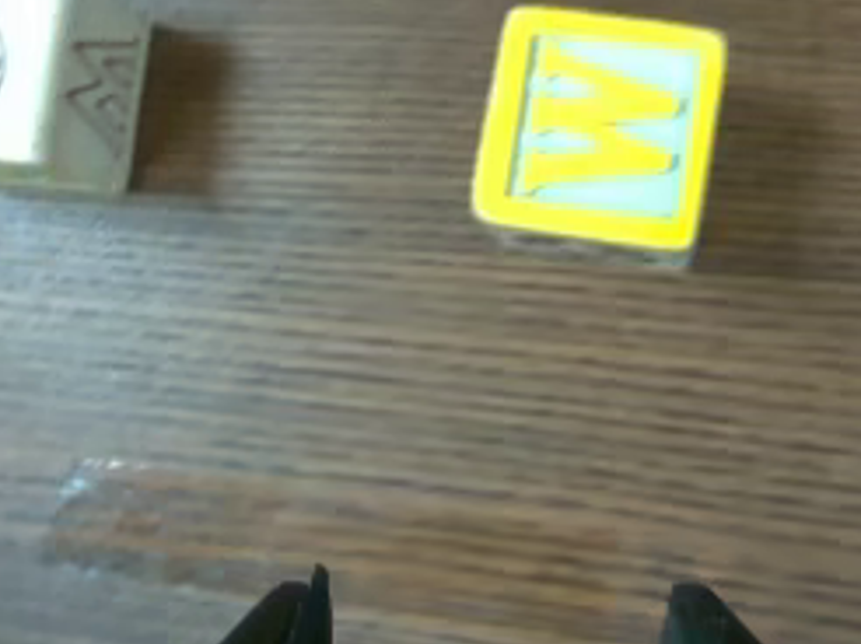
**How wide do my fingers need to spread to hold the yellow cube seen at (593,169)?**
3.0 cm

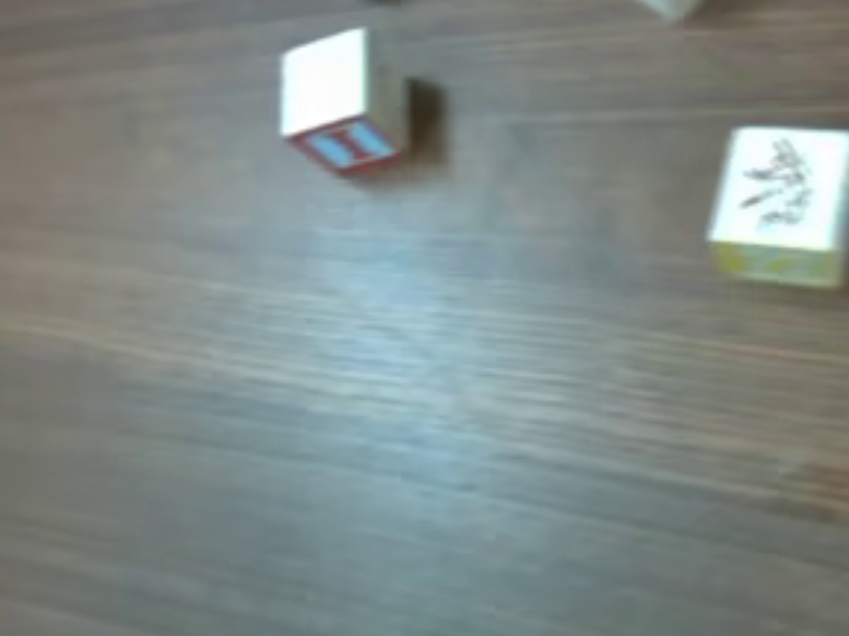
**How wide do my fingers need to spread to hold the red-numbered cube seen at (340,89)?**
4.4 cm

